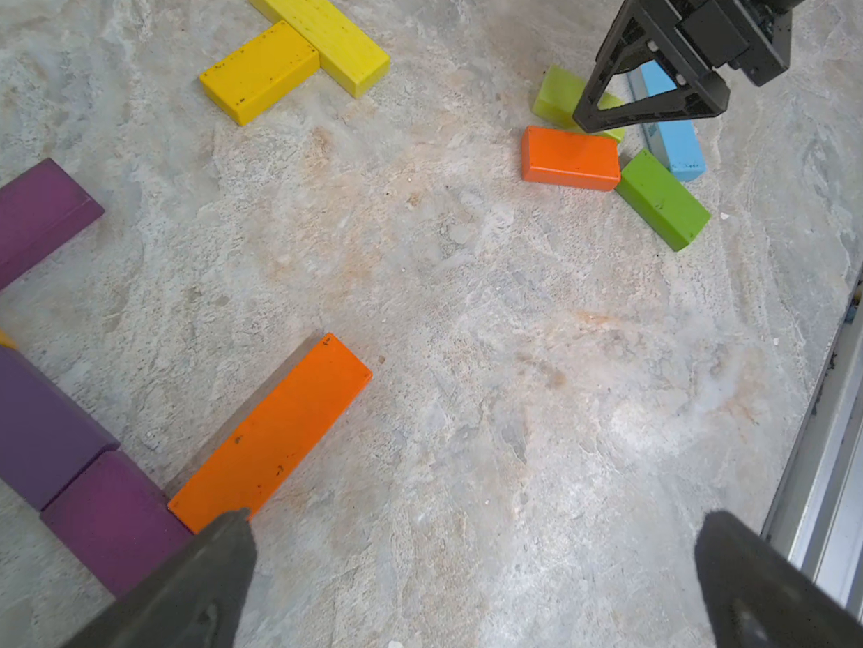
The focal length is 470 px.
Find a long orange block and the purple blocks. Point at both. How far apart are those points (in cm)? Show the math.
Long orange block: pixel (274, 427), depth ≈ 19.9 cm
Purple blocks: pixel (8, 229), depth ≈ 19.8 cm
Difference in the image plane ≈ 13.8 cm
Depth difference = 19.9 - 19.8 = 0.1 cm
Distance = √(difference in the image plane² + depth difference²) = √(13.8² + 0.1²) = 13.8 cm
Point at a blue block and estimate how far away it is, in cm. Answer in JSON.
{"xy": [673, 140], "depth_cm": 30.8}
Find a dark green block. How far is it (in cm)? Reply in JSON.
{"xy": [661, 198], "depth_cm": 29.1}
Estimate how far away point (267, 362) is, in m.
0.218
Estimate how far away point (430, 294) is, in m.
0.248
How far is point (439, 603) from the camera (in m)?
0.204
